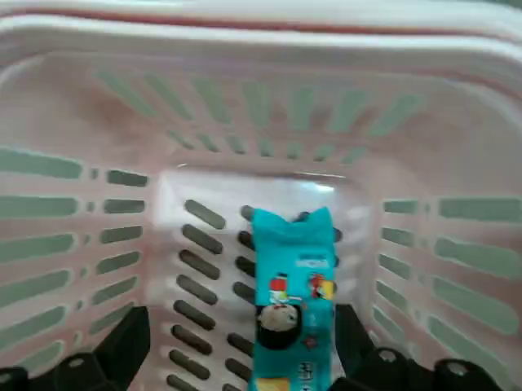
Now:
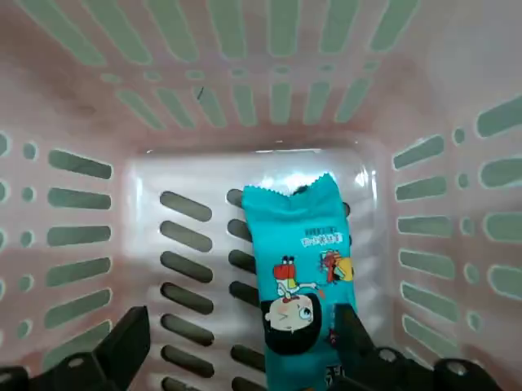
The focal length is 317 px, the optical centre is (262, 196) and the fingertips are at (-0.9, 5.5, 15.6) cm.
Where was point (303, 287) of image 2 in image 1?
[291, 299]
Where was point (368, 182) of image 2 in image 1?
[362, 214]
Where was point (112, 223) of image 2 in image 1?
[144, 223]
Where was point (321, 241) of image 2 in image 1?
[311, 264]
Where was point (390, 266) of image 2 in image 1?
[366, 290]
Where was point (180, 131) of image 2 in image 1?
[208, 153]
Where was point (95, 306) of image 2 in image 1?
[126, 289]
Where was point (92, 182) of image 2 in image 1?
[134, 191]
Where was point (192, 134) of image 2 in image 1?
[218, 156]
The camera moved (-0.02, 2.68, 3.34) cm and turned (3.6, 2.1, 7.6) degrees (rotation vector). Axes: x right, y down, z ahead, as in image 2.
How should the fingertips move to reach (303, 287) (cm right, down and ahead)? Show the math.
Match in image 1: (291, 299)
Lens distortion: small
With the camera's turn undone = (291, 299) rotated by (-3.6, -2.1, -7.6) degrees = (295, 317)
Shift in y = 317 - 287 = 30 px
Pixels from centre = 317 - 196 = 121 px
Depth = (focal length * move down - pixels from centre * move ahead) / shift = (317 * 2.68 - 121 * 3.34) / 30 = (849.56 - 404.14) / 30 = 445.42 / 30 = 14.8 cm
Right of the camera = (x - centre x) * depth / focal length = (303 - 262) * 14.8 / 317 = 1.9 cm
Down from the camera = (y - centre y) * depth / focal length = (287 - 196) * 14.8 / 317 = 4.2 cm
Offset = (right, down, depth) - fingertips = (1.9, 4.2, 14.8) - (-0.9, 5.5, 15.6) = (2.8, -1.3, -0.8) cm
Is that point where the fingertips would close? maybe
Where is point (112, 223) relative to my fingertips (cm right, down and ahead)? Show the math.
Match in image 1: (144, 223)
Lens distortion: small
With the camera's turn undone = (144, 223) rotated by (-3.6, -2.1, -7.6) degrees = (136, 260)
Shift in y = 260 - 223 = 37 px
Pixels from centre = 260 - 196 = 64 px
Depth = (focal length * move down - pixels from centre * move ahead) / shift = (317 * 2.68 - 64 * 3.34) / 37 = (849.56 - 213.76) / 37 = 635.8 / 37 = 17.2 cm
Right of the camera = (x - centre x) * depth / focal length = (112 - 262) * 17.2 / 317 = -8.1 cm
Down from the camera = (y - centre y) * depth / focal length = (223 - 196) * 17.2 / 317 = 1.5 cm
Offset = (right, down, depth) - fingertips = (-8.1, 1.5, 17.2) - (-0.9, 5.5, 15.6) = (-7.2, -4.0, 1.6) cm
Is that point where the fingertips would close? no
